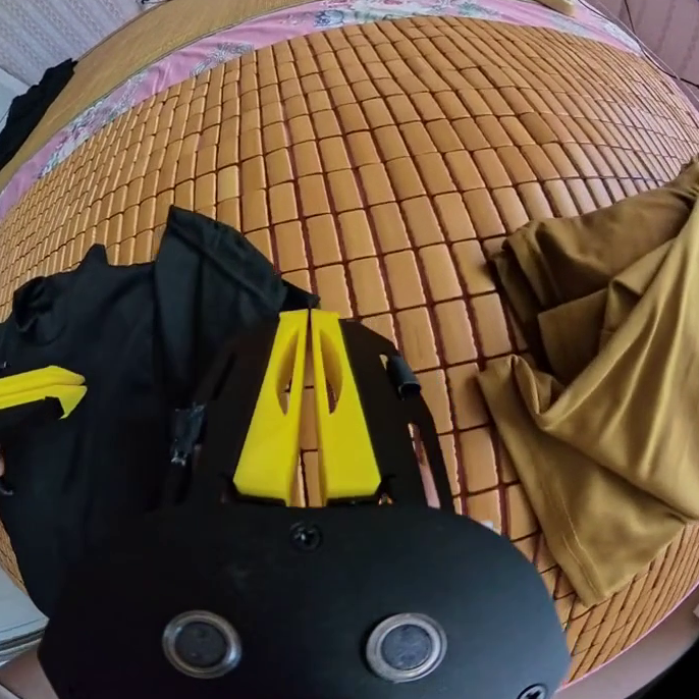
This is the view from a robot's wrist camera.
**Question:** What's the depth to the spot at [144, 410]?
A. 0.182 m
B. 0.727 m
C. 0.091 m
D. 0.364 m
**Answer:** A. 0.182 m

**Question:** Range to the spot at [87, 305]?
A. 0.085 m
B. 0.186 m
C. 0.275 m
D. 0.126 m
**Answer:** B. 0.186 m

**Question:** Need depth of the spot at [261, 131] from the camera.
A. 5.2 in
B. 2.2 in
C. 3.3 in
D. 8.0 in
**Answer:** D. 8.0 in

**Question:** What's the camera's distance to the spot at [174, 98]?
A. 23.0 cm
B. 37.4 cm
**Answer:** A. 23.0 cm

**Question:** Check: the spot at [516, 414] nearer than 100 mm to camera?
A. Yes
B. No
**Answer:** B. No

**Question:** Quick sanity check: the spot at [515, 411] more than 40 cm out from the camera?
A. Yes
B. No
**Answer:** B. No

